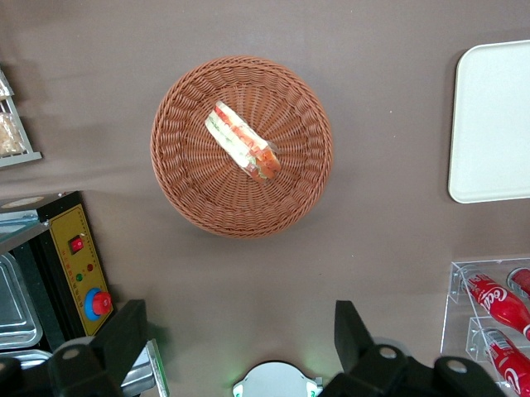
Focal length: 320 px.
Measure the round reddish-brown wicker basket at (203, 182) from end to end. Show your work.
Real size ≈ 28.6 cm
Opposite edges: (241, 56), (241, 236)
Apparent size = 236 - 56 = 180 px
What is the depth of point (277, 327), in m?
0.676
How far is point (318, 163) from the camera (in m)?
0.529
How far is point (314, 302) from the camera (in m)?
0.657
